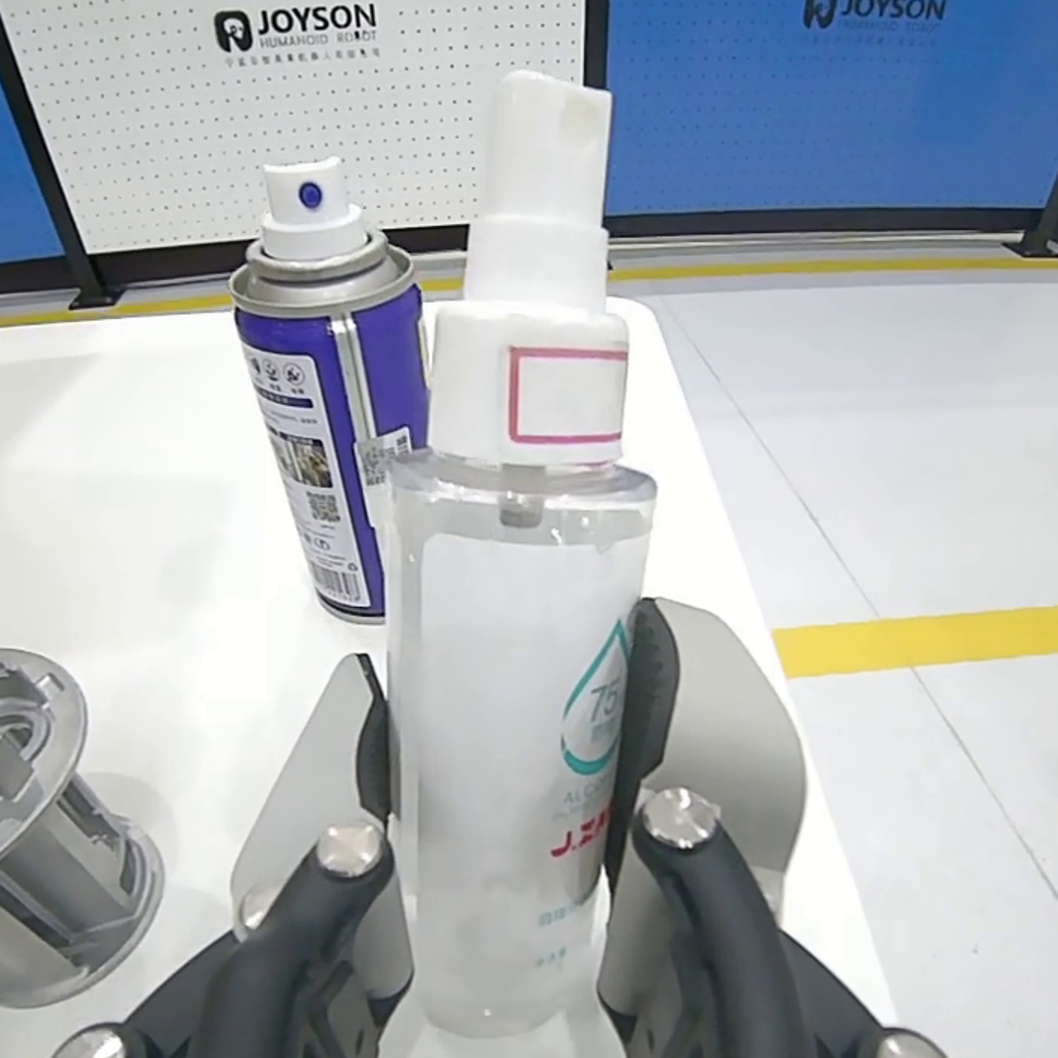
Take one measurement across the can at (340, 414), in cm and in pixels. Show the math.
Actual size: about 11.6 cm
Edge pixels: (309, 162), (366, 620)
Size in the image = sqrt((366 - 309)^2 + (620 - 162)^2) = 462 px
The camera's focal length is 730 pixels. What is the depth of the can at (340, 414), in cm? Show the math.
Distance = focal length * actual size / size in the image = 730 * 11.6 / 462 = 18.3 cm
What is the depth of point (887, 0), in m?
1.824
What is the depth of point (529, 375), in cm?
8.5
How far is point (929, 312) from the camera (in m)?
1.771
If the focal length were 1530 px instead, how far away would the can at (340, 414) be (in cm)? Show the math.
Distance = focal length * actual size / size in the image = 1530 * 11.6 / 462 = 38.4 cm
